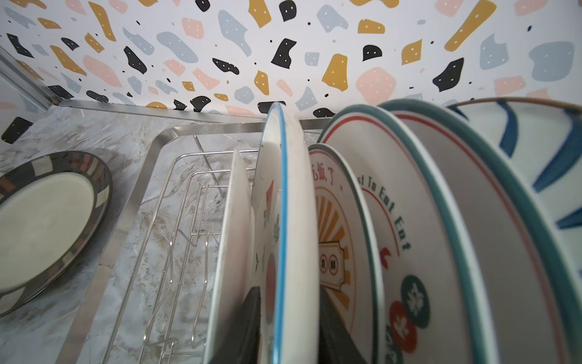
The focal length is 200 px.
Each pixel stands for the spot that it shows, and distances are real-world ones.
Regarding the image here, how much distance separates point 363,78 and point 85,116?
21.25 inches

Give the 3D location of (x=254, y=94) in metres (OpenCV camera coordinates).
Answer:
(-0.059, -0.146, 0.370)

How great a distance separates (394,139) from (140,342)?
0.996ft

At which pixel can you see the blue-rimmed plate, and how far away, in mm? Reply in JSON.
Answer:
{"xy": [283, 189], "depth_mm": 64}

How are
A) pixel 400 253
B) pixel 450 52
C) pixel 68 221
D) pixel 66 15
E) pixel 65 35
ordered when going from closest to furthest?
pixel 400 253 → pixel 450 52 → pixel 68 221 → pixel 66 15 → pixel 65 35

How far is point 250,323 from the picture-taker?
70 mm

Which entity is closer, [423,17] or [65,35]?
[423,17]

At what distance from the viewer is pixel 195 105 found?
41.8 centimetres

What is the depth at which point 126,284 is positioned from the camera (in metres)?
0.251

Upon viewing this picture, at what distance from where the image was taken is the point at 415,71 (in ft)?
0.934

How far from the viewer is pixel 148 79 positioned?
15.25 inches

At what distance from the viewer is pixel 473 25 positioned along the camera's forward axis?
23.3 centimetres

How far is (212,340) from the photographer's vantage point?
0.072m

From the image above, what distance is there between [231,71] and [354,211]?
333 millimetres

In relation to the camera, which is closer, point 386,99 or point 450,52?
point 450,52

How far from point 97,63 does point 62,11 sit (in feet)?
0.254

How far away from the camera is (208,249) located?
0.265m

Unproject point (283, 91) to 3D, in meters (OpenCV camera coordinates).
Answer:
(-0.006, -0.144, 0.354)
